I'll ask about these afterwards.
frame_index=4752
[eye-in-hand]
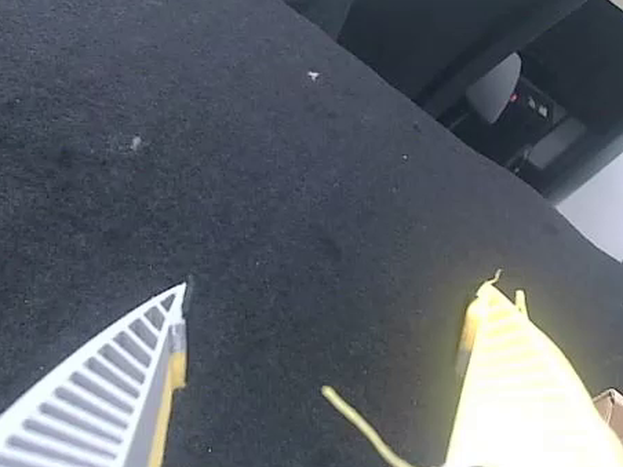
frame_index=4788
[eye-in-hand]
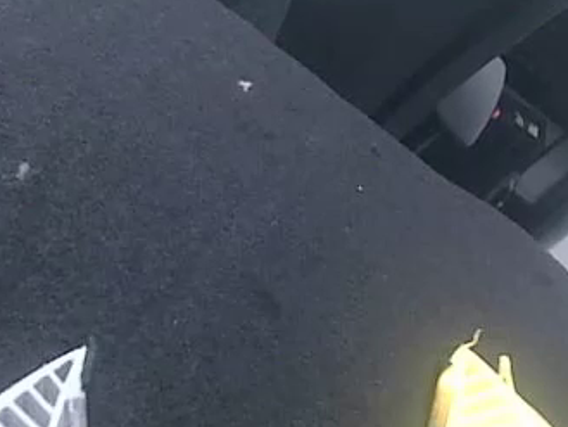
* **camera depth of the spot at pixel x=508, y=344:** 35.6 centimeters
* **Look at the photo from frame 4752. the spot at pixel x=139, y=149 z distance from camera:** 26.3 centimeters
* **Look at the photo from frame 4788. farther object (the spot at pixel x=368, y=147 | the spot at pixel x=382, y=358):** the spot at pixel x=368, y=147
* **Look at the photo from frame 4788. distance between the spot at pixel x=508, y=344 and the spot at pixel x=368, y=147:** 11.8 centimeters
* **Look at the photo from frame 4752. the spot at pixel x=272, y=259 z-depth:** 26.5 centimeters
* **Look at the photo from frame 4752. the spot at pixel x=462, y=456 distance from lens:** 8.6 centimeters
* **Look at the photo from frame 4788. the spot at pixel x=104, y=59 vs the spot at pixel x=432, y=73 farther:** the spot at pixel x=432, y=73
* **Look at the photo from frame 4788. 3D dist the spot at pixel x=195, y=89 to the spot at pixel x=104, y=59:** 4.5 centimeters
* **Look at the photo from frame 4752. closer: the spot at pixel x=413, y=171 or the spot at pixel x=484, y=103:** the spot at pixel x=413, y=171
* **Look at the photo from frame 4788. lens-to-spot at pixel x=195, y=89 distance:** 35.9 centimeters
